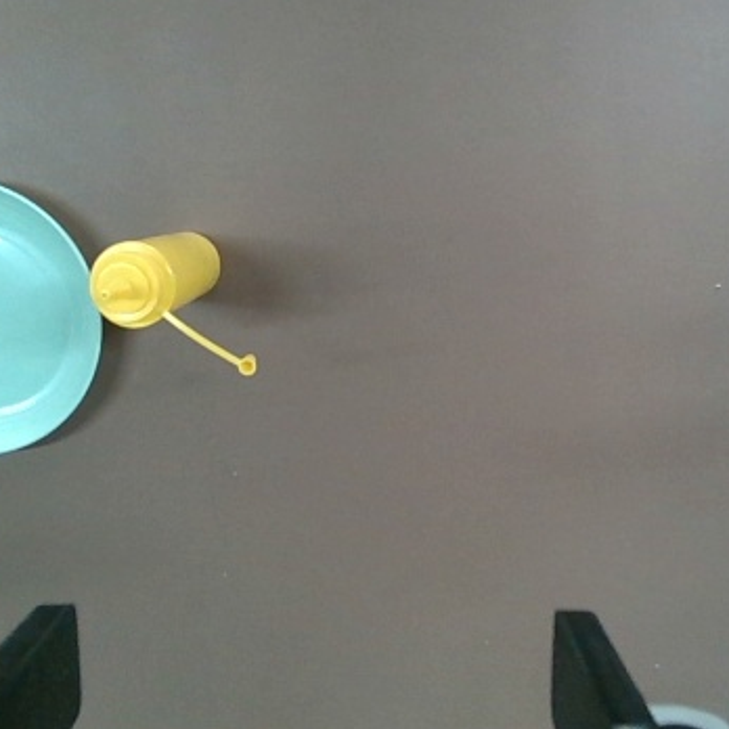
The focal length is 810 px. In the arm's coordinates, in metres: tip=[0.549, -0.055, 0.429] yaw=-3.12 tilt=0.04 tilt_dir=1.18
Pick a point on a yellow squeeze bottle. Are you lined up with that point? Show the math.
Yellow squeeze bottle: at (151, 279)
Spot straight below the gripper: (363, 327)
Error right in the picture ≈ -0.111 m
Error up in the picture ≈ 0.048 m
Picture right, in the arm's axes = (cos(yaw), sin(yaw)) = (cos(-3.12), sin(-3.12)) = (-1.000, -0.022)
Picture up, in the arm's axes = (-sin(yaw), cos(yaw)) = (0.022, -1.000)
Move = error right × picture right + error up × picture up = -0.111 × (-1.000, -0.022) + 0.048 × (0.022, -1.000) = (0.112, -0.046) m
Target = tip + move = (0.549, -0.055) + (0.112, -0.046) = (0.661, -0.101) m
Length of the move = √(0.112² + (-0.046)²) = 0.121 m
Lined up (within 0.02 m)? 0.121 ≥ 0.02, so no
